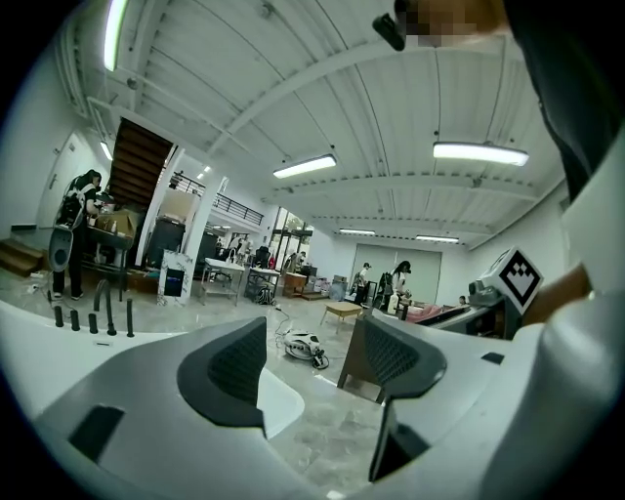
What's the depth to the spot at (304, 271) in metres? approximately 4.82 m
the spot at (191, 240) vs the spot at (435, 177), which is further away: the spot at (191, 240)
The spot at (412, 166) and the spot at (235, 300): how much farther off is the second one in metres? approximately 0.82 m
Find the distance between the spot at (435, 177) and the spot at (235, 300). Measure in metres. approximately 4.21 m
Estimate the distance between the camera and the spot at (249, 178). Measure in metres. approximately 3.05 m
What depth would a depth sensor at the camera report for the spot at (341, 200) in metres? approximately 3.54 m
